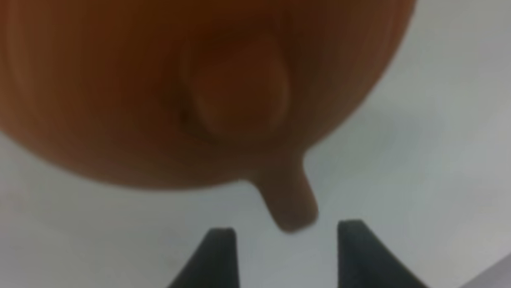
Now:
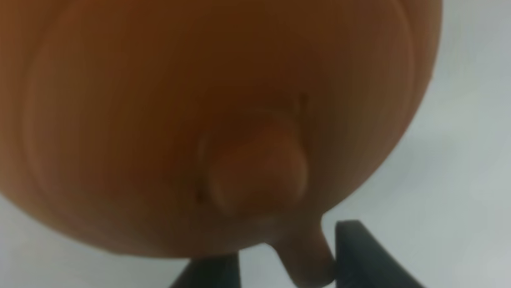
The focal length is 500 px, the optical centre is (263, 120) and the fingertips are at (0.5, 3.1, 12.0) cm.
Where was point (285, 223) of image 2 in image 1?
[264, 153]
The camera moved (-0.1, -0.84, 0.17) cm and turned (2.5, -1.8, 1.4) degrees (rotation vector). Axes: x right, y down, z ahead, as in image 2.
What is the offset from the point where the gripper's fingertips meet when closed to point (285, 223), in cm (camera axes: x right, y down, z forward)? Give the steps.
Match in image 1: (264, 153)
Lens distortion: small
Without the rotation = (264, 153) rotated by (-2.5, 1.8, -1.4) degrees = (281, 175)
Disparity in y = 175 - 223 = -48 px
Pixels from centre = 175 - 120 = 55 px
Depth = (focal length * move down - pixels from centre * move ahead) / disparity = (500 * (-0.84) - 55 * 0.17) / (-48) = (-420 - 9.35) / (-48) = -429.35 / (-48) = 8.9 cm
Right of the camera = (x - centre x) * depth / focal length = (285 - 263) * 8.9 / 500 = 0.4 cm
Down from the camera = (y - centre y) * depth / focal length = (223 - 120) * 8.9 / 500 = 1.8 cm
From the fingertips = (right, down, depth) - fingertips = (0.4, 1.8, 8.9) - (0.5, 3.1, 12.0) = (-0.1, -1.3, -3.1) cm
Between the fingers? no
